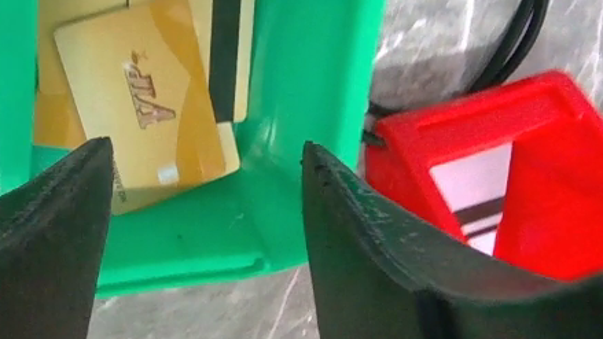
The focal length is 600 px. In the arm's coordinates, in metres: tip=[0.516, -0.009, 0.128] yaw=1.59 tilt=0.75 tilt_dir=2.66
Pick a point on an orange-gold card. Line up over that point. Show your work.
Orange-gold card: pixel (128, 51)
Spot straight below the gripper: (116, 72)
Offset right in the picture ≈ 0.005 m
Offset up in the picture ≈ 0.008 m
Picture right, in the arm's axes = (cos(yaw), sin(yaw)) = (cos(1.59), sin(1.59)) = (-0.019, 1.000)
Picture up, in the arm's axes = (-sin(yaw), cos(yaw)) = (-1.000, -0.019)
Move = offset right × picture right + offset up × picture up = 0.005 × (-0.019, 1.000) + 0.008 × (-1.000, -0.019) = (-0.008, 0.005) m
Goal = tip + move = (0.516, -0.009) + (-0.008, 0.005) = (0.508, -0.004) m
Distance to move = √((-0.008)² + 0.005²) = 0.009 m
Lined up to begin with (within 0.02 m)? 0.009 < 0.02, so yes
